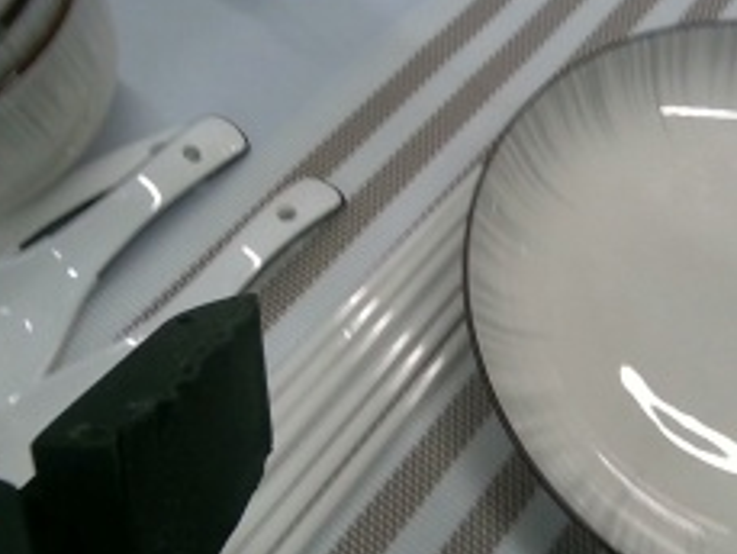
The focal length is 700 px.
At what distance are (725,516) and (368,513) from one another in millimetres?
93

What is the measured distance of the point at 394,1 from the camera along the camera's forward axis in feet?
0.888

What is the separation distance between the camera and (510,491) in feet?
0.602

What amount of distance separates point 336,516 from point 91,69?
0.141 m

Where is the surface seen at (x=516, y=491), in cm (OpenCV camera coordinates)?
(4.0, 5.8, 18.3)

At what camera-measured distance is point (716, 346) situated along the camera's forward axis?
192mm

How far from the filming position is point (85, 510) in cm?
6.8

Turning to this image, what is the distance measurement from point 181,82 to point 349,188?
3.03 inches

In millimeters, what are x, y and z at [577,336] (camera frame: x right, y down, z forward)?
(62, 18, 200)

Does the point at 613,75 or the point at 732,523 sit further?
the point at 613,75

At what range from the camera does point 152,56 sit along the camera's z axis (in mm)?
270

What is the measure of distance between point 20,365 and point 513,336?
0.137m

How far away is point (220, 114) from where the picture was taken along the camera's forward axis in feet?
0.833

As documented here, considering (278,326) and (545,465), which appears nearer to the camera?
(545,465)

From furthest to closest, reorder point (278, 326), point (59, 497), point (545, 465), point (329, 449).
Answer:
point (278, 326) → point (329, 449) → point (545, 465) → point (59, 497)

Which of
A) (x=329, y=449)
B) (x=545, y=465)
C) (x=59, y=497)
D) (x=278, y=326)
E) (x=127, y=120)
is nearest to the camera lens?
(x=59, y=497)

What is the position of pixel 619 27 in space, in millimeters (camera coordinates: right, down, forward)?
(94, -94, 253)

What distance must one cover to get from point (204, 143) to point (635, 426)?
0.524ft

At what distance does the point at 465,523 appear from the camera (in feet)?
0.595

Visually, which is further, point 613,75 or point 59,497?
point 613,75

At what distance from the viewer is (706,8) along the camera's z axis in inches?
9.96

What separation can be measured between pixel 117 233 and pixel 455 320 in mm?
104

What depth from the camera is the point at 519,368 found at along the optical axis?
0.591ft
